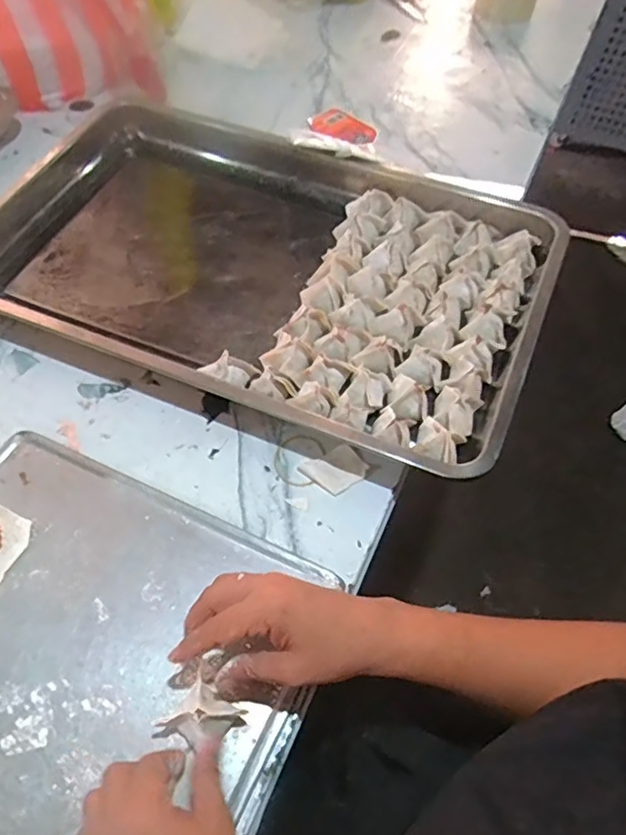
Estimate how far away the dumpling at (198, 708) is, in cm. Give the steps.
Edge pixels: (152, 738), (238, 708)
Real size ≈ 6.2 cm
Size in pixels = √((238 - 152)² + (738 - 708)²) = 91 px
Focal length ≈ 580 px
Depth = focal length × real size / size in pixels = 580 × 6.2 / 91 = 39.5 cm
